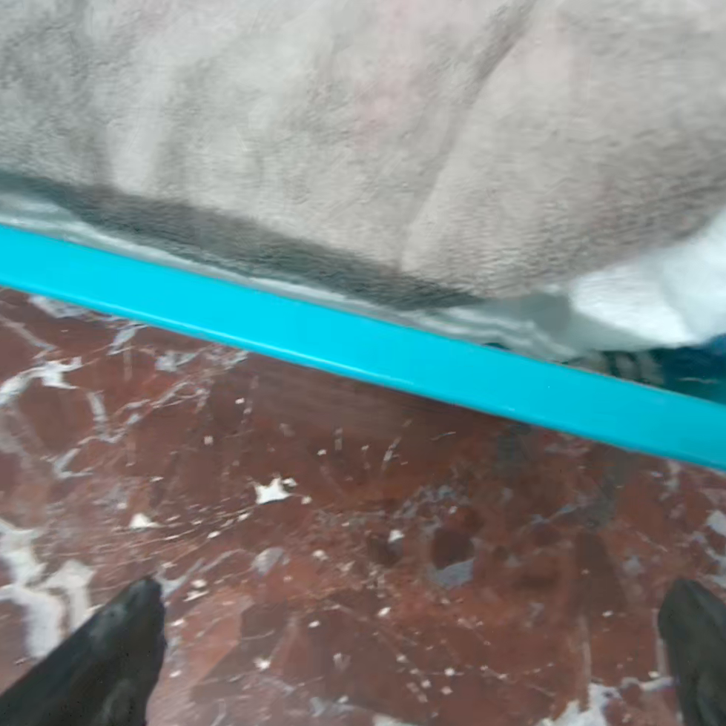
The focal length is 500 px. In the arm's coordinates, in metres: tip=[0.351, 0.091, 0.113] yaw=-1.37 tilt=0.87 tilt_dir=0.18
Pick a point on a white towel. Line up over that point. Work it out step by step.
White towel: at (708, 279)
Going straight down, the gripper lands at: (395, 573)
Error right in the image ≈ 0.078 m
Error up in the image ≈ 0.066 m
Image right, in the arm's axes = (cos(yaw), sin(yaw)) = (cos(-1.37), sin(-1.37)) = (0.199, -0.980)
Image up, in the arm's axes = (-sin(yaw), cos(yaw)) = (0.980, 0.199)
Move = error right × image right + error up × image up = 0.078 × (0.199, -0.980) + 0.066 × (0.980, 0.199) = (0.080, -0.063) m
New position = tip + move = (0.351, 0.091) + (0.080, -0.063) = (0.431, 0.028) m
Length of the move = √(0.080² + (-0.063)²) = 0.102 m
Lined up before moving (within 0.02 m)? 0.102 ≥ 0.02, so no
